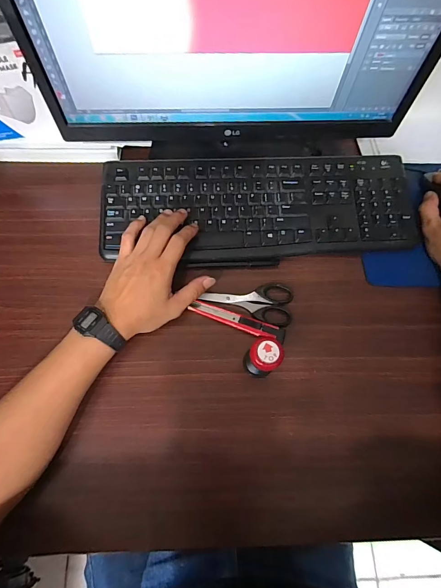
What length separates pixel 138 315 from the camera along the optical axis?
38.0cm

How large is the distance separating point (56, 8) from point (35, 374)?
14.02 inches

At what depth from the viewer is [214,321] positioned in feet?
1.362

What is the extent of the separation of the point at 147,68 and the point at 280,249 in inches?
10.33

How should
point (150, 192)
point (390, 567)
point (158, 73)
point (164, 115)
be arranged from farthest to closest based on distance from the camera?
point (390, 567)
point (150, 192)
point (164, 115)
point (158, 73)

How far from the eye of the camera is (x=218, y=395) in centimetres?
40.3

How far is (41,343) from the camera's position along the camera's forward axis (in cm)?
40.6

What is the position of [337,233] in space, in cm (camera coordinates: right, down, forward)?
(16.3, -8.4, 45.2)

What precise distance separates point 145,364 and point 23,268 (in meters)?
0.216

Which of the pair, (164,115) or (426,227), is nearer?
(164,115)

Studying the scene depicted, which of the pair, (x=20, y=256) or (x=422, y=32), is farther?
(x=20, y=256)

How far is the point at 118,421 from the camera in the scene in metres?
0.376

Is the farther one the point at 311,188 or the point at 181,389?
the point at 311,188

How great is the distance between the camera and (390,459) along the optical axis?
0.380 meters

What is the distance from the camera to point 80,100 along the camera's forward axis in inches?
14.79

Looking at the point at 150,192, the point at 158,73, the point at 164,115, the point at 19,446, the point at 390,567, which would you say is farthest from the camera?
the point at 390,567

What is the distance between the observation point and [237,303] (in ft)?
1.404

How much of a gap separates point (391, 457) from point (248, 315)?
23.8cm

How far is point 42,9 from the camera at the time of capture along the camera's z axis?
297 mm

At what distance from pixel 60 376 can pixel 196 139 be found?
39.6cm

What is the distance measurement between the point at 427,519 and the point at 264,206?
0.425 metres

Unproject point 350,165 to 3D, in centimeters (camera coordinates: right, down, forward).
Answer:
(19.1, -18.8, 48.0)

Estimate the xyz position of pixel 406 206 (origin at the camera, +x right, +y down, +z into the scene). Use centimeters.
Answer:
(26.5, -12.4, 46.6)
